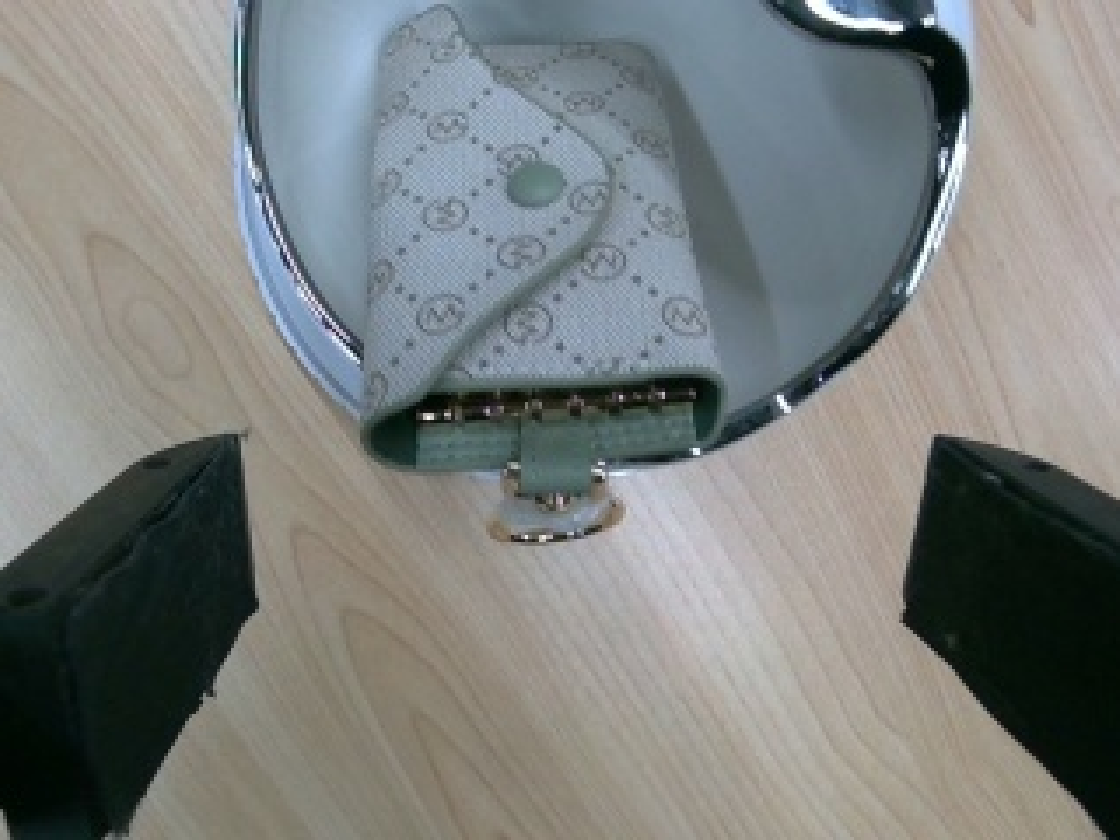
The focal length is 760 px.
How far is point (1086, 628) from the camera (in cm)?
6.8
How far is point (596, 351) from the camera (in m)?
0.13
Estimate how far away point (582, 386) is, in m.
0.13
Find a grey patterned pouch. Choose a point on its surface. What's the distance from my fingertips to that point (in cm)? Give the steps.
Where the fingertips would meet: pixel (573, 463), depth ≈ 11.2 cm
Grey patterned pouch: pixel (544, 365), depth ≈ 12.7 cm
Ahead = object depth - fingertip depth = 12.7 - 11.2 = 1.5 cm
Right of the fingertips ≈ -0.4 cm
Down from the fingertips ≈ -1.5 cm
Total distance = √(ahead² + right² + down²) = √(1.5² + (-0.4)² + (-1.5)²) = 2.2 cm
